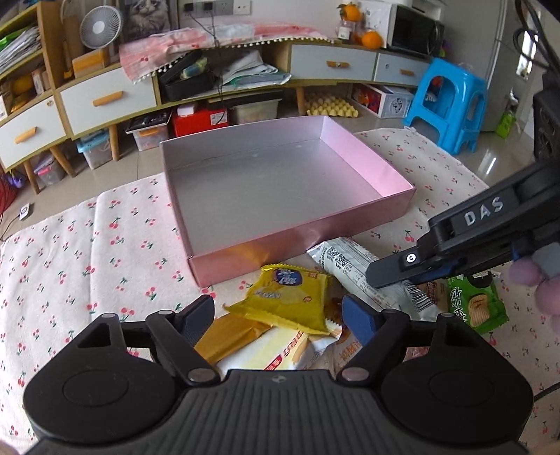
1. Depth of the surface at (404, 241) from the viewer in centimetres?
Along the camera's viewing axis, the surface at (404, 241) is 27 centimetres out.
2. Depth estimate for the surface at (260, 319), please. [centimetres]
The surface at (260, 319) is at a depth of 15 centimetres.
3. From where this photo was taken, how far away is the surface at (411, 121) in centimetres?
The surface at (411, 121) has a depth from the camera of 118 centimetres.
4. need distance the surface at (247, 135) to the surface at (189, 359)
[centimetres]
The 3D distance between the surface at (247, 135) and the surface at (189, 359) comes to 32 centimetres.
5. How far from the camera would you say the surface at (200, 139) is in centimetres?
Looking through the camera, the surface at (200, 139) is about 31 centimetres away.
6. Determine the distance from the surface at (260, 319) to the surface at (411, 121). [centimetres]
Measured in 3D, the distance from the surface at (260, 319) to the surface at (411, 121) is 144 centimetres.
